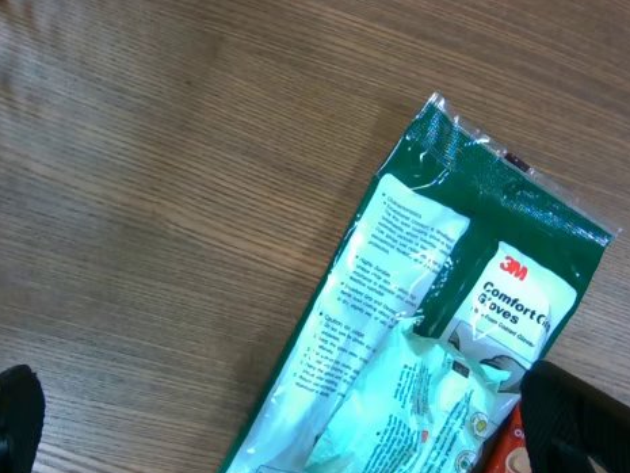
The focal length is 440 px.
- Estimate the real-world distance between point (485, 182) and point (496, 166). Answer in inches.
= 0.4
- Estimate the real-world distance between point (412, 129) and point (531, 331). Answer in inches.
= 5.0
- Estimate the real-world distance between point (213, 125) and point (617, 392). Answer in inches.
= 11.1
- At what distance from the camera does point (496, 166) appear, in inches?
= 9.3
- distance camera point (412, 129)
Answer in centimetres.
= 22.8
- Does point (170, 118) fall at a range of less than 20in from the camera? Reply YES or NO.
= YES.
